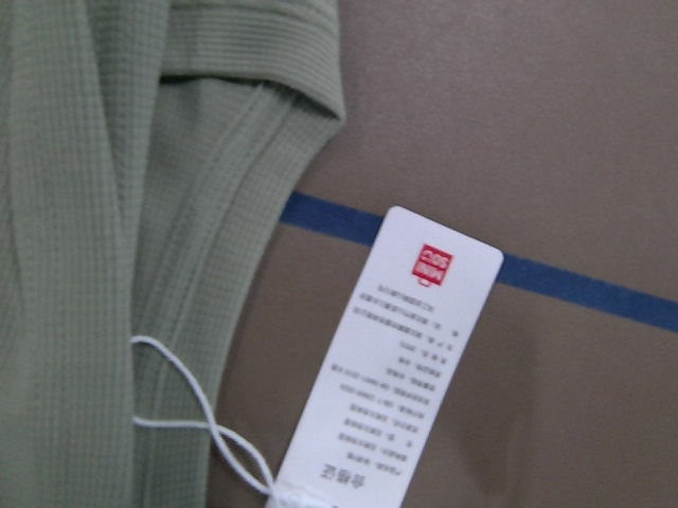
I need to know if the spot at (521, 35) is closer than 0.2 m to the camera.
Yes

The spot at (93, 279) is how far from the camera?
~0.13 m

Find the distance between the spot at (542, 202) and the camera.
~0.16 m

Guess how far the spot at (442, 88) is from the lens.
~0.15 m

